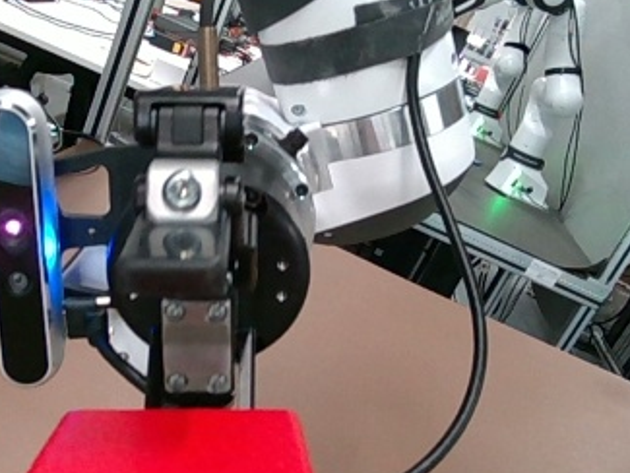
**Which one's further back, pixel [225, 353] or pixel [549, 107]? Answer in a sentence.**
Of the two, pixel [225, 353] and pixel [549, 107], the farther is pixel [549, 107].

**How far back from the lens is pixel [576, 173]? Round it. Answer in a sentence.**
Seen from the camera, pixel [576, 173] lies at a depth of 99 in.

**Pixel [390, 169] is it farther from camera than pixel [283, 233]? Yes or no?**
yes

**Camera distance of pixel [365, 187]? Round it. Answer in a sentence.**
The scene depth at pixel [365, 187] is 16 in.

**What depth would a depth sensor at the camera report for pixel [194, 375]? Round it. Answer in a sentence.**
Looking through the camera, pixel [194, 375] is about 7 in away.

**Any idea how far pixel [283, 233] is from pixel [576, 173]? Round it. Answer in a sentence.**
The estimated distance from pixel [576, 173] to pixel [283, 233] is 95 in.

